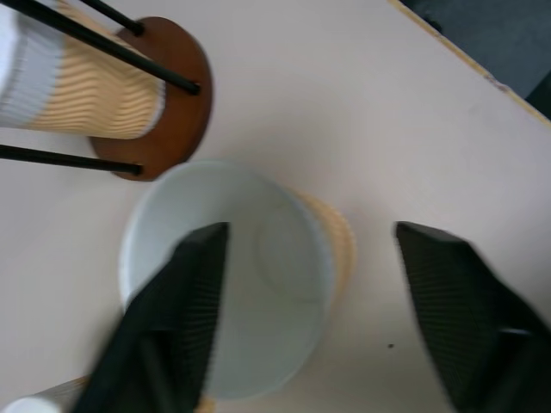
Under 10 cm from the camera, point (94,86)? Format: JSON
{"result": false}
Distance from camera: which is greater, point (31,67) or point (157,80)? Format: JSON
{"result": "point (157,80)"}
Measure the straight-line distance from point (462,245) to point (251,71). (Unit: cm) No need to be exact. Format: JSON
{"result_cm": 16}
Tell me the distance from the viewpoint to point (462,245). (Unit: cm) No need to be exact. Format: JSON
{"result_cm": 8}
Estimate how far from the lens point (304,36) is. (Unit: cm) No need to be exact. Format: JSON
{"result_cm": 18}
